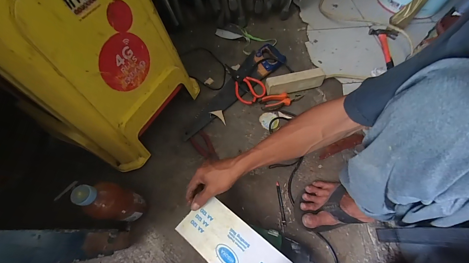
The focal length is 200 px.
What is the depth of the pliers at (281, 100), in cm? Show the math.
Edge pixels: (258, 102), (304, 95)
True size across the view ≈ 15.6 cm
Apparent size = √((304 − 258)² + (102 − 95)²) = 47 px
Distance = focal length × true size ÷ apparent size = 200 × 15.6 ÷ 47 = 66.4 cm
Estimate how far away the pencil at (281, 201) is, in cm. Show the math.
Edge pixels: (277, 181), (284, 226)
True size across the view ≈ 12.2 cm
Apparent size = √((284 − 277)² + (226 − 181)²) = 46 px
Distance = focal length × true size ÷ apparent size = 200 × 12.2 ÷ 46 = 53.0 cm
